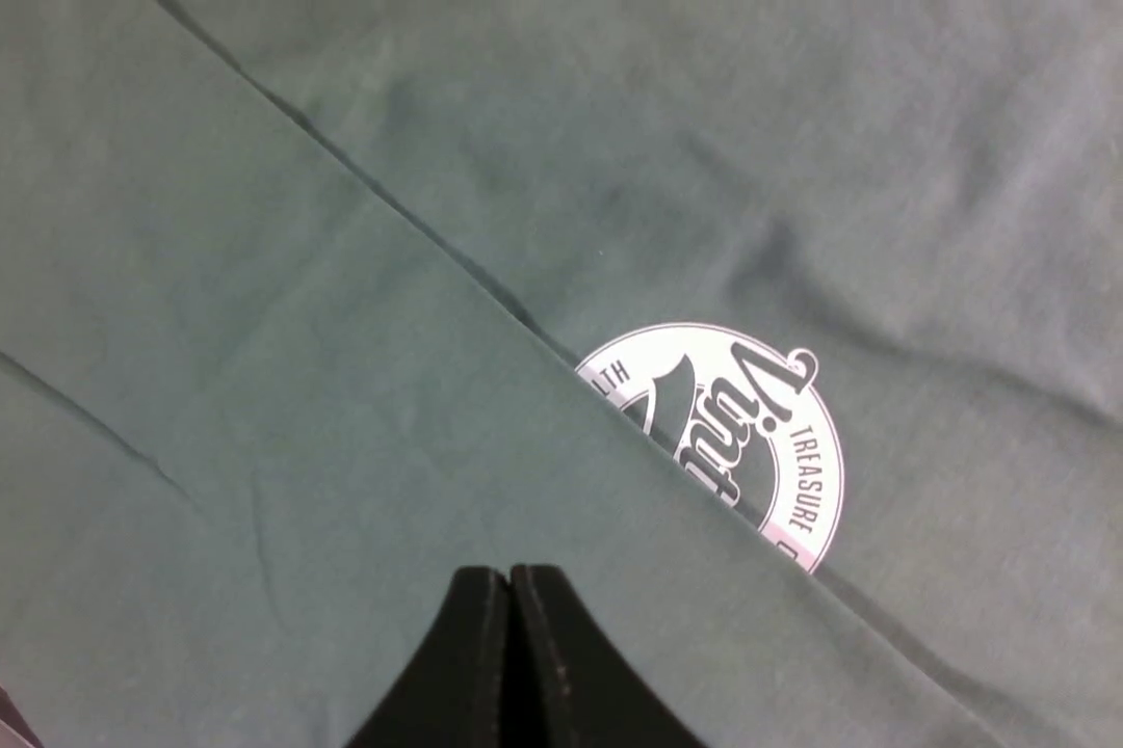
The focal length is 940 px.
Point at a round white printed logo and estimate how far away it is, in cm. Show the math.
Location: (727, 435)
Endpoints: (647, 326), (845, 492)
Span in pixels = sqrt((845 - 647)**2 + (492 - 326)**2) = 258 px
Real span ~ 6.8 cm
Distance from the camera = focal length * real span / span in pixels = 940 * 6.8 / 258 = 24.8 cm
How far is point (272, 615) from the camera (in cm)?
25.9
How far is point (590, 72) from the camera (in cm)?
26.4
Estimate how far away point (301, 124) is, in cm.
27.5
